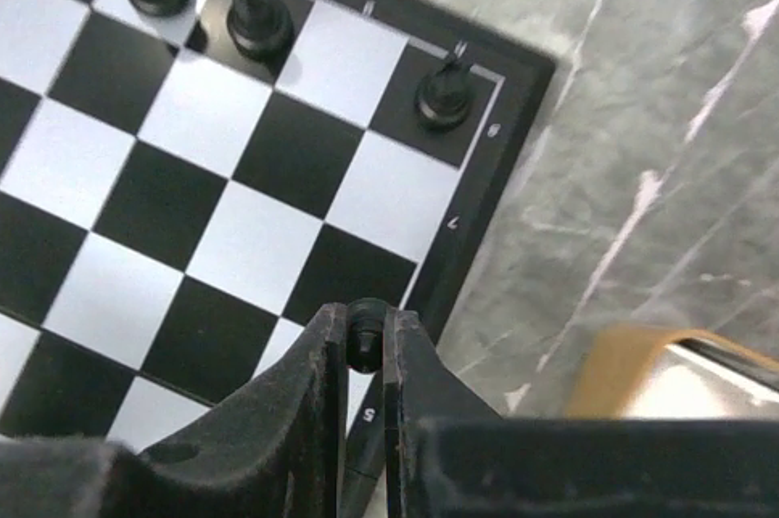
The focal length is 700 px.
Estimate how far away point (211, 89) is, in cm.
21.7
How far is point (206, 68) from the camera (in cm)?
21.8
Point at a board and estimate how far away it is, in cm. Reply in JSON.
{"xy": [45, 211], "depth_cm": 21.1}
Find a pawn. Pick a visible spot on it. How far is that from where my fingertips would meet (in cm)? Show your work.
Where the fingertips would meet: pixel (370, 324), depth ≈ 14.9 cm
Pawn: pixel (258, 15), depth ≈ 20.3 cm
Ahead = object depth - fingertip depth = 20.3 - 14.9 = 5.4 cm
Right of the fingertips ≈ -3.5 cm
Down from the fingertips ≈ -8.3 cm
Straight-line distance = √(ahead² + right² + down²) = √(5.4² + (-3.5)² + (-8.3)²) = 10.5 cm
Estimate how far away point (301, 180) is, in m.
0.215
